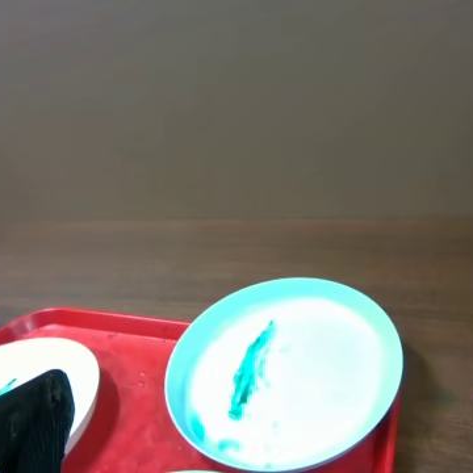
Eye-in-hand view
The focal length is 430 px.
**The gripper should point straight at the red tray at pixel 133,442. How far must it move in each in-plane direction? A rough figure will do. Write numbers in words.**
eleven centimetres left, twenty centimetres down

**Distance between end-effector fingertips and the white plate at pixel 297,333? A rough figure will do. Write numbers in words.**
twenty-eight centimetres

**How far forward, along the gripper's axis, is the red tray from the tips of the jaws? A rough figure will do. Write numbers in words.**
fifteen centimetres

